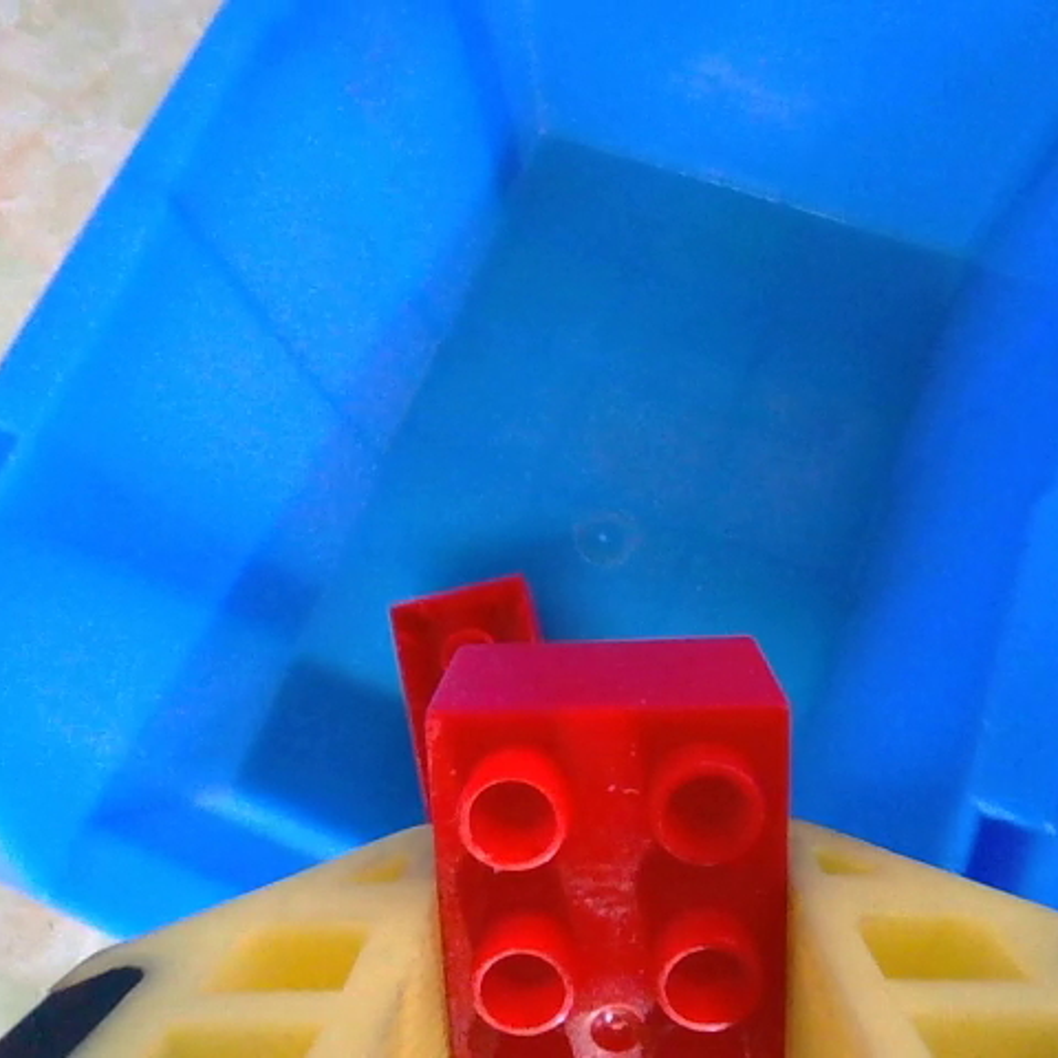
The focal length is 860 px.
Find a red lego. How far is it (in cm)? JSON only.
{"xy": [607, 776], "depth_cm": 7.4}
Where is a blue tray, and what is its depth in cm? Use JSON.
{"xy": [715, 318], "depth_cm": 23.7}
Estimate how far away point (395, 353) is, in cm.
21.4
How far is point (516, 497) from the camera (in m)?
0.23
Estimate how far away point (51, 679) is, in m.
0.14
